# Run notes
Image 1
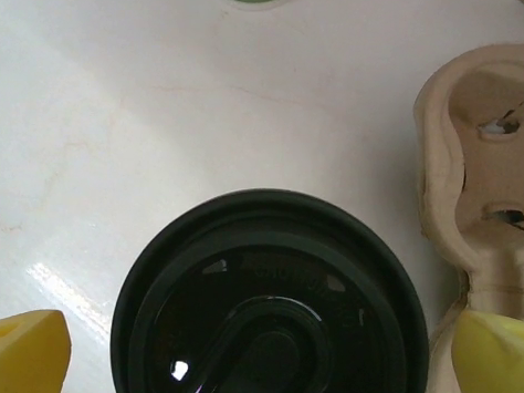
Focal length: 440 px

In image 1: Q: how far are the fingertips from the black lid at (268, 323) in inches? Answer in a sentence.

The gap between the jaw tips and the black lid at (268, 323) is about 0.7 in.

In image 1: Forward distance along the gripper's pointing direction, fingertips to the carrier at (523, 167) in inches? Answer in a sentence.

In the gripper's forward direction, the gap from the tips to the carrier at (523, 167) measures 5.4 in.

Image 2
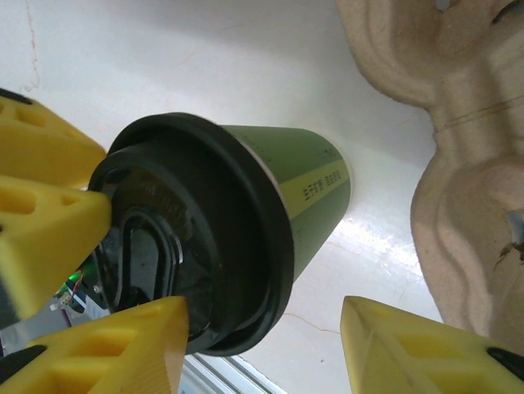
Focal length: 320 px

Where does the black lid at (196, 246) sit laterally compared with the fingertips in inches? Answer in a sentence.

Lining my fingers up with the black lid at (196, 246) takes a sideways move of 0.8 in left.

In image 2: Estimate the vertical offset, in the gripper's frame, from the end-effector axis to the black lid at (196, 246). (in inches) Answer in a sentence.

The up/down offset of the black lid at (196, 246) from the tool axis, in the end effector's frame, is 0.7 in up.

